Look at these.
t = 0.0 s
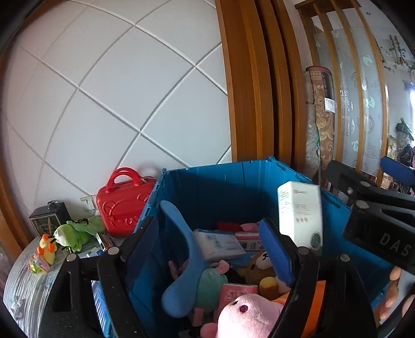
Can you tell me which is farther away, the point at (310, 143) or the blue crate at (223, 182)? The point at (310, 143).
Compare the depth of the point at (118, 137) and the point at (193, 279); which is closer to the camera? The point at (193, 279).
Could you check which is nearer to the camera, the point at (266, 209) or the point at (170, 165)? The point at (266, 209).
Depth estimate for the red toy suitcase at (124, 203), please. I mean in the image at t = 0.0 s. 56.9cm.
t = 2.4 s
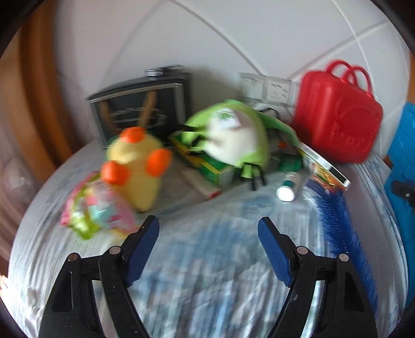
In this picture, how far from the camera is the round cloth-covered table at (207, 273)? 18.1cm.
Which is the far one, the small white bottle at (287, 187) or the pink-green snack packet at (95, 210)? The small white bottle.
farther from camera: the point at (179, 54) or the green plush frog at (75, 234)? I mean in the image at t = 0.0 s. The point at (179, 54).
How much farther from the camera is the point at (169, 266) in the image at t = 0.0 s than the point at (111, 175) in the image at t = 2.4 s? 8.2cm.
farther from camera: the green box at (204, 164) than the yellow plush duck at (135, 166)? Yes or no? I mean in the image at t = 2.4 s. Yes.
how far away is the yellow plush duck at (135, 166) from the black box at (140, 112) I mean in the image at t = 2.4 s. 17.7cm.
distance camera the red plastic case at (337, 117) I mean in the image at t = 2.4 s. 24.6cm.
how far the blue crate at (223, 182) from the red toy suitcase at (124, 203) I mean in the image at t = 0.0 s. 39.4cm.
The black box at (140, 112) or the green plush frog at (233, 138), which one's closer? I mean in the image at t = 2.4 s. The green plush frog.
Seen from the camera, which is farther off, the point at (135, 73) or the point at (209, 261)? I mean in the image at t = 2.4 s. The point at (135, 73).
